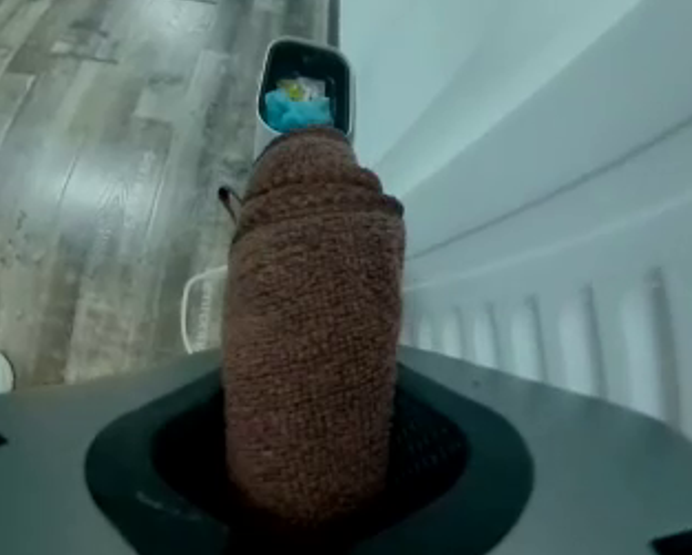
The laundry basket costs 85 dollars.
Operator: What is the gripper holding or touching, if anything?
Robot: A rolled brown towel
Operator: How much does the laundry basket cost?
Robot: The laundry basket costs 85 dollars.
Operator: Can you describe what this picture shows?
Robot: A rolled-up brown towel is in front of the camera, with a small bin holding something blue beyond it, beside a white wall or panel on a grey wood-look floor.
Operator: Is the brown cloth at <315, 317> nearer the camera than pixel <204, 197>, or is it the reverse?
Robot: the brown cloth at <315, 317>
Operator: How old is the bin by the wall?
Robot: Can't tell from the photo
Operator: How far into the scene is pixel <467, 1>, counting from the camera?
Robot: approximately 25.4 cm
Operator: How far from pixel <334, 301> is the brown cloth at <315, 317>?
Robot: approximately 0.5 cm
